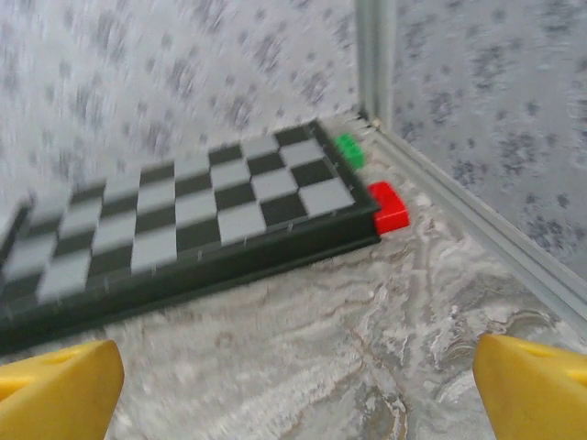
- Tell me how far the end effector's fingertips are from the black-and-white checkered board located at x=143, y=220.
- 29.4 centimetres
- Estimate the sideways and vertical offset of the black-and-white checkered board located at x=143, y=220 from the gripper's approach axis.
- left by 14.6 centimetres, down by 7.6 centimetres
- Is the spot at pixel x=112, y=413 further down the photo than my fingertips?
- yes
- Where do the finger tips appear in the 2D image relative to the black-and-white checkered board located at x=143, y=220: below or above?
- below
